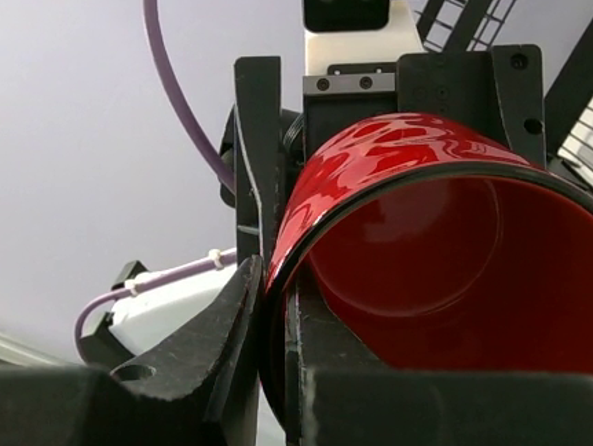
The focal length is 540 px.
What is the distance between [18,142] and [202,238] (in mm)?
314

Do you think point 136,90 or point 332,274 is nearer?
point 332,274

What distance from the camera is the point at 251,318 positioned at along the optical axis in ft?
0.340

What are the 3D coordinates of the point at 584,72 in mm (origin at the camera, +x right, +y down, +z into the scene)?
(329, -173, 607)

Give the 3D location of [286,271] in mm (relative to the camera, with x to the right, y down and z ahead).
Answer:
(-2, 10, 118)

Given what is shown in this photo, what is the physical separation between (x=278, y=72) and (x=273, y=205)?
73 mm

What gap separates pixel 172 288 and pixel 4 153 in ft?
1.759

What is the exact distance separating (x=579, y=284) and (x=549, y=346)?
22mm

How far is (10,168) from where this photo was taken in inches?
32.46

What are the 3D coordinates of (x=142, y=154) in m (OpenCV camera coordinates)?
(-0.226, -0.100, 0.787)

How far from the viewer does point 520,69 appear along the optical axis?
0.225 m

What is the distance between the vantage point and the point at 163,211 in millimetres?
816

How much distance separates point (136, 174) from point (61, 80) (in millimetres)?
170

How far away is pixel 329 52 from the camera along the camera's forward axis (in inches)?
10.43

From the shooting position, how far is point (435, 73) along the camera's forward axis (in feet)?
0.783

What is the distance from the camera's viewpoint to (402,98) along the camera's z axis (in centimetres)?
23.9

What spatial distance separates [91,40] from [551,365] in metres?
0.744

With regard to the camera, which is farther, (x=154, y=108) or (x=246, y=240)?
(x=154, y=108)

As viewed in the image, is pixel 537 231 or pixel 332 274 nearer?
pixel 537 231

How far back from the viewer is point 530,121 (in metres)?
0.216

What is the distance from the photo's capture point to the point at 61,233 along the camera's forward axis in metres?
0.855

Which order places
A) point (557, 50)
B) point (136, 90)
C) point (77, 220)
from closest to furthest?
point (557, 50), point (136, 90), point (77, 220)

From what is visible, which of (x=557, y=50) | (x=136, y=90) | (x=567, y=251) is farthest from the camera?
(x=136, y=90)
